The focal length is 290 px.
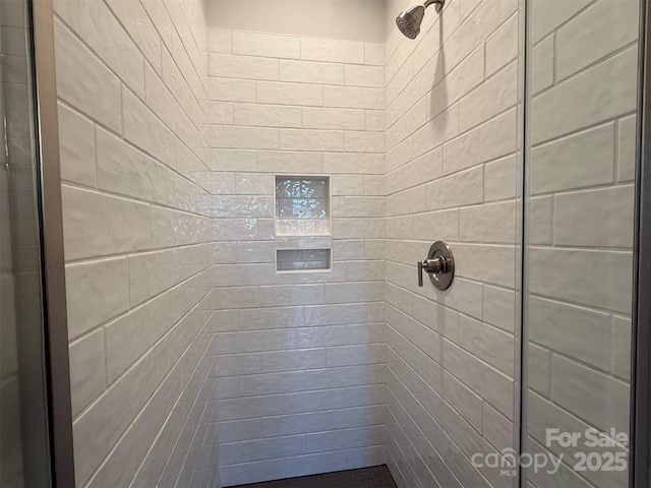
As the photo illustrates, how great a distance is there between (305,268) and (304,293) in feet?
0.40

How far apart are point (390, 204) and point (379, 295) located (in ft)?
1.53

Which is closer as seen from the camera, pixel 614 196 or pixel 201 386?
pixel 614 196

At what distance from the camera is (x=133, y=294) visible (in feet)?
1.85

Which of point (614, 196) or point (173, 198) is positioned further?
point (173, 198)

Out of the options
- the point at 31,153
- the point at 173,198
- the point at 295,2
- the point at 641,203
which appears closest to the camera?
the point at 31,153

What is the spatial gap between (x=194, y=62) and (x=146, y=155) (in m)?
0.63

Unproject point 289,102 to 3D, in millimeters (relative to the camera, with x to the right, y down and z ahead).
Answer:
(-170, -670, 1381)

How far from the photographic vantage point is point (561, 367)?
618 mm

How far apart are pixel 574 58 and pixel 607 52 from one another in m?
0.07

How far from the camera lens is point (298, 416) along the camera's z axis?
145 centimetres

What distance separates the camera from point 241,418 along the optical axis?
1415 millimetres

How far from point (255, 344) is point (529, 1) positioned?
4.93ft

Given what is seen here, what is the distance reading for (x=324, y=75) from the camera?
140cm

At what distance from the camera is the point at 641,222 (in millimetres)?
476

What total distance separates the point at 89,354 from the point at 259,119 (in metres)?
1.20

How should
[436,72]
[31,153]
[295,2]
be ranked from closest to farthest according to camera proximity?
[31,153] < [436,72] < [295,2]

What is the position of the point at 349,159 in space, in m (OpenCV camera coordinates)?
(0.12, -0.42, 1.44)

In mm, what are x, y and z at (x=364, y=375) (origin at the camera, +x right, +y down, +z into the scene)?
(202, 680, 1509)

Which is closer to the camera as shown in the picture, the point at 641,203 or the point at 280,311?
the point at 641,203

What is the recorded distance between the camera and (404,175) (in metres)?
1.27

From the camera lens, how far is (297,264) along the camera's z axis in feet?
4.80

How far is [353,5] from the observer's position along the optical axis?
141 cm
